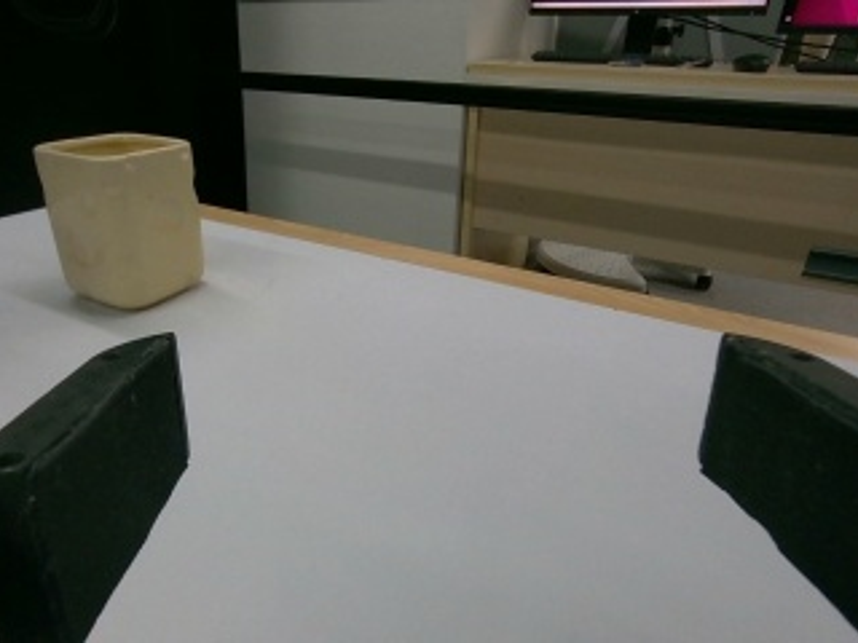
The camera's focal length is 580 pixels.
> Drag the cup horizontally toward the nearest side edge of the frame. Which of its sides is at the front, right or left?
left
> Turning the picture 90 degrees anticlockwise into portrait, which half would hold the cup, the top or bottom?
bottom
